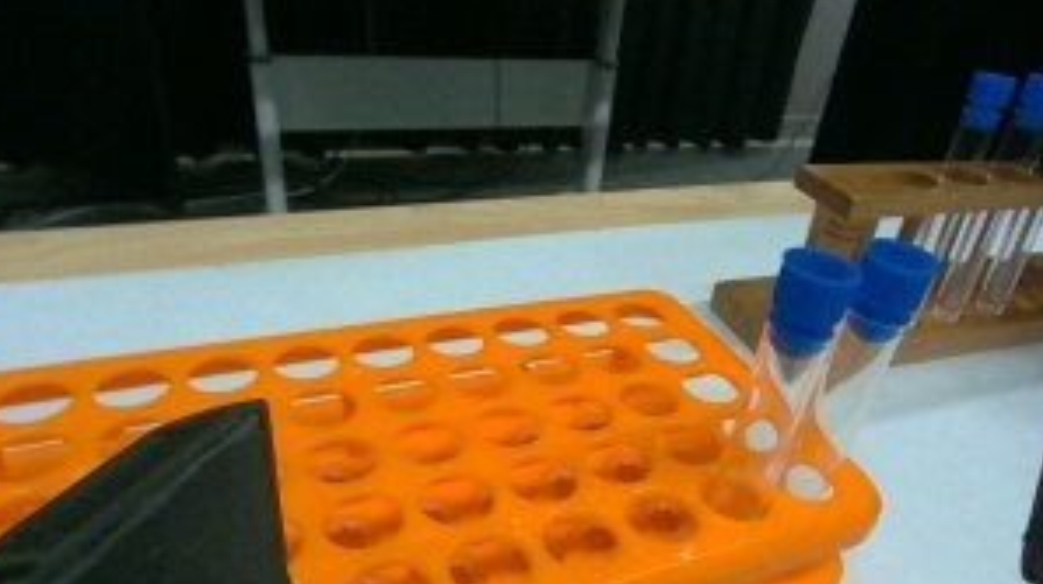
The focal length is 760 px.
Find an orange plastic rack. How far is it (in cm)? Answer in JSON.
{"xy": [516, 561], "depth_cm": 17.5}
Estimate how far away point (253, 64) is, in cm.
145.2
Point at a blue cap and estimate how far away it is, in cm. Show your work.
Position in the image: (813, 278)
Edge pixels: (793, 355), (827, 252)
Apparent size = sqrt((827 - 793)**2 + (355 - 252)**2) = 108 px
Physical size ~ 2.3 cm
Distance = focal length * physical size / apparent size = 760 * 2.3 / 108 = 16.2 cm
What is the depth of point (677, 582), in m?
0.178
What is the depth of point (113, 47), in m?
1.358
